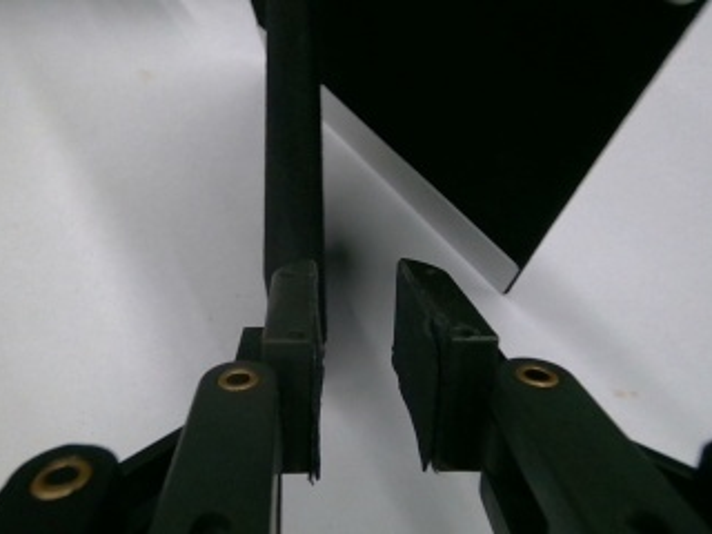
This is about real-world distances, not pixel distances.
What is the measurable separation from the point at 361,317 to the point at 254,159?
8.6 centimetres

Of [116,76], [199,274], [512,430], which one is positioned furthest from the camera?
[116,76]

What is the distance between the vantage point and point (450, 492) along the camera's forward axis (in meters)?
0.153

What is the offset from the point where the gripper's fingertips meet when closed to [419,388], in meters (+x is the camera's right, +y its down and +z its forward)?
(0.012, 0.015, -0.027)

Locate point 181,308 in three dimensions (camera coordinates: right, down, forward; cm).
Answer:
(-6.4, 1.5, 17.1)

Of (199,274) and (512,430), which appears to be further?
(199,274)

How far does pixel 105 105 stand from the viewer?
0.700 ft

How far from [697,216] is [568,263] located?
6.9 centimetres

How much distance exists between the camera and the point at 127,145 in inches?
8.03

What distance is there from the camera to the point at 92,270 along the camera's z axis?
0.571 ft

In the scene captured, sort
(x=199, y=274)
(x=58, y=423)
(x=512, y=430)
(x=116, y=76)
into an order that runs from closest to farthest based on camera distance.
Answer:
(x=512, y=430), (x=58, y=423), (x=199, y=274), (x=116, y=76)

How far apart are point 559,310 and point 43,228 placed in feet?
0.664

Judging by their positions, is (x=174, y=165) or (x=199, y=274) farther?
(x=174, y=165)

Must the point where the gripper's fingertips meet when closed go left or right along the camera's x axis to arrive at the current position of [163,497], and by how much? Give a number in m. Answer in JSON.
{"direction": "left", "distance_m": 0.019}

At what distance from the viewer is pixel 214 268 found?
0.181 m

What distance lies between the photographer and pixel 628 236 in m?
0.212

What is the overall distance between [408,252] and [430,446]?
119 millimetres

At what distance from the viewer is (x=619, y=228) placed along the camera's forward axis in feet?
0.699

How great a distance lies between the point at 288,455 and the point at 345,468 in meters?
0.083

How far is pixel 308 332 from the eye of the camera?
7.8 centimetres

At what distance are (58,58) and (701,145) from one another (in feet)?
1.031

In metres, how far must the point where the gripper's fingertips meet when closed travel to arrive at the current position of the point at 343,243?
0.081

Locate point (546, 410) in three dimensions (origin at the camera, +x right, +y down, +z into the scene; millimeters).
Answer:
(25, 19, 65)

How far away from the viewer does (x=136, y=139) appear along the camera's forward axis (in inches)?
8.12

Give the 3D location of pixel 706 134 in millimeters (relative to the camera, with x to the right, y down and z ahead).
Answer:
(170, -64, 249)

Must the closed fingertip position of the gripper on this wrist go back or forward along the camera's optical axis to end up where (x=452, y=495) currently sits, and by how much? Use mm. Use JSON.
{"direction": "forward", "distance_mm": 40}
